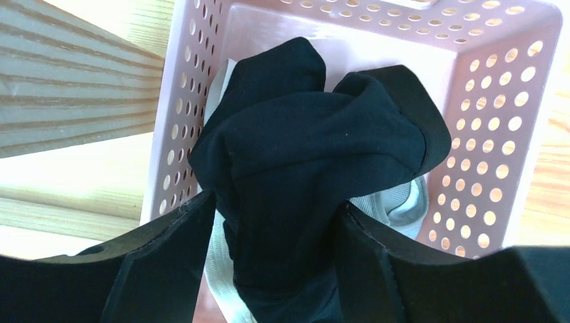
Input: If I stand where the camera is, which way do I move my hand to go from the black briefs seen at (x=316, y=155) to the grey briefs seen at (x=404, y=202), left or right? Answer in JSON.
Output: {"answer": "right"}
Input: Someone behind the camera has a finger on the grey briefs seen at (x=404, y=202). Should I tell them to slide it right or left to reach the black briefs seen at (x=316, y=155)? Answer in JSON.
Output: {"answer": "left"}
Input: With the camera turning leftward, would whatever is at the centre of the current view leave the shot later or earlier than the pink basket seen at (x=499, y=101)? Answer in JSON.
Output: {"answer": "later"}
